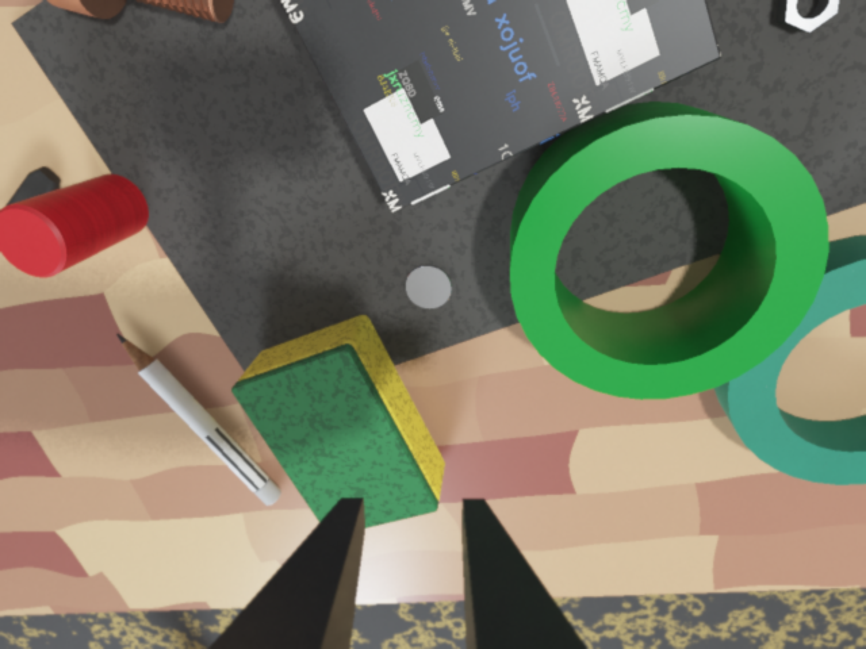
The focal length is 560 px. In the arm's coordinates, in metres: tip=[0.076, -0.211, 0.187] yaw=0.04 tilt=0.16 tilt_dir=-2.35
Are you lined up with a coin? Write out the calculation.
Coin: at (428, 287)
Where the gripper would land: (464, 270)
Error right in the image ≈ -0.016 m
Error up in the image ≈ -0.008 m
Image right, in the arm's axes = (cos(yaw), sin(yaw)) = (cos(0.04), sin(0.04)) = (0.999, 0.040)
Image up, in the arm's axes = (-sin(yaw), cos(yaw)) = (-0.040, 0.999)
Move = error right · image right + error up · image up = -0.016 · (0.999, 0.040) + (-0.008) · (-0.040, 0.999) = (-0.016, -0.009) m
New position = tip + move = (0.076, -0.211) + (-0.016, -0.009) = (0.060, -0.220) m
Length of the move = √((-0.016)² + (-0.009)²) = 0.018 m
Lined up (within 0.02 m)? 0.018 < 0.02, so yes
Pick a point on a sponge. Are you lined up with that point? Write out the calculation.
Sponge: at (344, 423)
Where the gripper would land: (464, 270)
Error right in the image ≈ -0.052 m
Error up in the image ≈ -0.066 m
Image right, in the arm's axes = (cos(yaw), sin(yaw)) = (cos(0.04), sin(0.04)) = (0.999, 0.040)
Image up, in the arm's axes = (-sin(yaw), cos(yaw)) = (-0.040, 0.999)
Move = error right · image right + error up · image up = -0.052 · (0.999, 0.040) + (-0.066) · (-0.040, 0.999) = (-0.049, -0.068) m
New position = tip + move = (0.076, -0.211) + (-0.049, -0.068) = (0.027, -0.279) m
Length of the move = √((-0.049)² + (-0.068)²) = 0.084 m
Lined up (within 0.02 m)? 0.084 ≥ 0.02, so no
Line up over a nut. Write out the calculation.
Nut: at (808, 23)
Where the gripper would land: (464, 270)
Error right in the image ≈ 0.118 m
Error up in the image ≈ 0.102 m
Image right, in the arm's axes = (cos(yaw), sin(yaw)) = (cos(0.04), sin(0.04)) = (0.999, 0.040)
Image up, in the arm's axes = (-sin(yaw), cos(yaw)) = (-0.040, 0.999)
Move = error right · image right + error up · image up = 0.118 · (0.999, 0.040) + 0.102 · (-0.040, 0.999) = (0.114, 0.107) m
New position = tip + move = (0.076, -0.211) + (0.114, 0.107) = (0.190, -0.104) m
Length of the move = √(0.114² + 0.107²) = 0.156 m
Lined up already (within 0.02 m)? 0.156 ≥ 0.02, so no
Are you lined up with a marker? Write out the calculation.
Marker: at (202, 423)
Where the gripper would land: (464, 270)
Error right in the image ≈ -0.143 m
Error up in the image ≈ -0.096 m
Image right, in the arm's axes = (cos(yaw), sin(yaw)) = (cos(0.04), sin(0.04)) = (0.999, 0.040)
Image up, in the arm's axes = (-sin(yaw), cos(yaw)) = (-0.040, 0.999)
Move = error right · image right + error up · image up = -0.143 · (0.999, 0.040) + (-0.096) · (-0.040, 0.999) = (-0.139, -0.102) m
New position = tip + move = (0.076, -0.211) + (-0.139, -0.102) = (-0.063, -0.313) m
Length of the move = √((-0.139)² + (-0.102)²) = 0.172 m
Lined up (within 0.02 m)? 0.172 ≥ 0.02, so no
